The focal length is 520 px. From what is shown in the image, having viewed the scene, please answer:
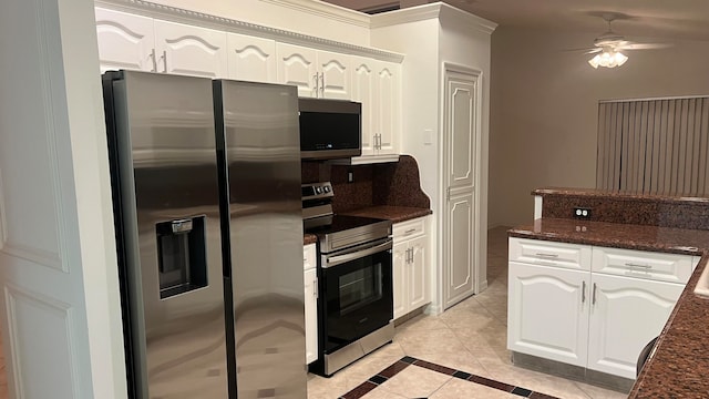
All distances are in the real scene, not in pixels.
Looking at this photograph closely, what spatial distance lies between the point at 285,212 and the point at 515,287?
5.09 ft

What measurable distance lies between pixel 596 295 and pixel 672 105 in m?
4.65

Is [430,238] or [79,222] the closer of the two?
[79,222]

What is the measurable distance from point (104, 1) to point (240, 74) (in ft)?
2.65

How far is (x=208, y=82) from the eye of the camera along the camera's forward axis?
220 cm

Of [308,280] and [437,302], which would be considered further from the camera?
[437,302]

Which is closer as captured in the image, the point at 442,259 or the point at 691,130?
the point at 442,259

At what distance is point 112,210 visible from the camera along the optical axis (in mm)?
1936

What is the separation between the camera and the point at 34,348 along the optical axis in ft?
7.22

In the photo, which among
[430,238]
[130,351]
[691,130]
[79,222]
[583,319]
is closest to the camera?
[79,222]

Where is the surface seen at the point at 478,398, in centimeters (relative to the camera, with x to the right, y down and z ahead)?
(69, 112, 294)

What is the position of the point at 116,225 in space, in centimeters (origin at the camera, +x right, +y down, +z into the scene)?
(-93, 10, 205)

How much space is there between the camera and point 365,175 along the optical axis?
4449mm

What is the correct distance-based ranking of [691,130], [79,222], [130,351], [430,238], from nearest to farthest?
[79,222], [130,351], [430,238], [691,130]

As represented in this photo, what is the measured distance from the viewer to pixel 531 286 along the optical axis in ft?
10.4

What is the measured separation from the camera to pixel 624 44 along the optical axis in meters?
4.66

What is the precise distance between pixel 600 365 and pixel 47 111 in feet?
9.89

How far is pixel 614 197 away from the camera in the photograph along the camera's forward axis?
326 centimetres

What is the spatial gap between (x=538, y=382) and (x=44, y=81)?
2953 millimetres

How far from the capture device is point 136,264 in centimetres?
201

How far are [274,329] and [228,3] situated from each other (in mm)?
2038

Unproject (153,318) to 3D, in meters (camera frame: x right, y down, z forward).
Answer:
(-0.80, 0.47, 2.07)

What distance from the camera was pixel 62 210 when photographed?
1.87 metres
